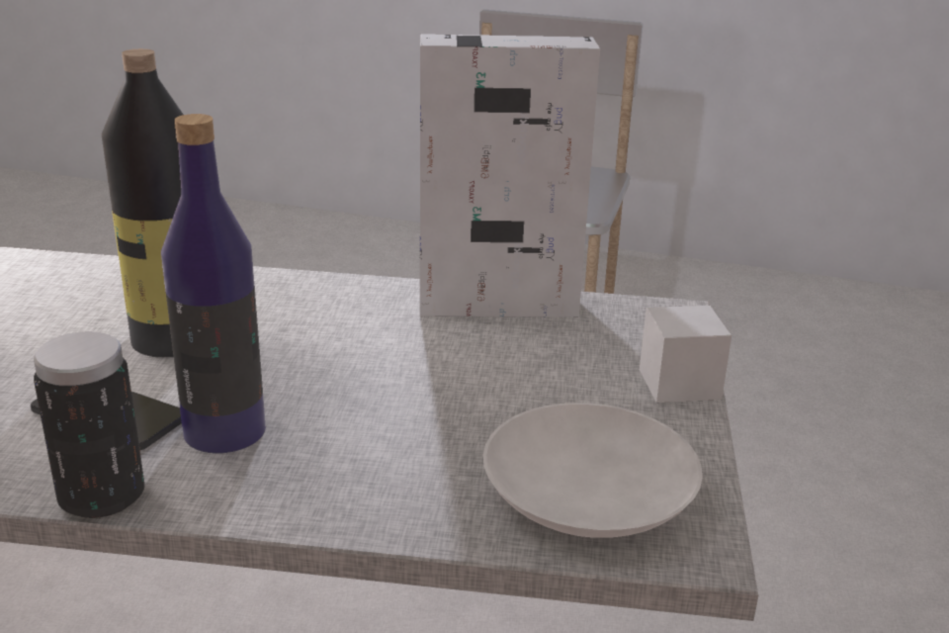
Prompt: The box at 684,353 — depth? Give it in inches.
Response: 40.5 inches

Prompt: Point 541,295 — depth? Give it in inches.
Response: 47.2 inches

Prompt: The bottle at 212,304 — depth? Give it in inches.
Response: 34.9 inches

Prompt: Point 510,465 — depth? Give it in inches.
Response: 36.3 inches

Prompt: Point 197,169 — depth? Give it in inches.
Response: 33.7 inches

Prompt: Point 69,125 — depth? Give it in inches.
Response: 152.7 inches

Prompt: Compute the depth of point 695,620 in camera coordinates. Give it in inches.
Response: 76.8 inches

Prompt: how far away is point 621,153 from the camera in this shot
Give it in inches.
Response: 108.7 inches

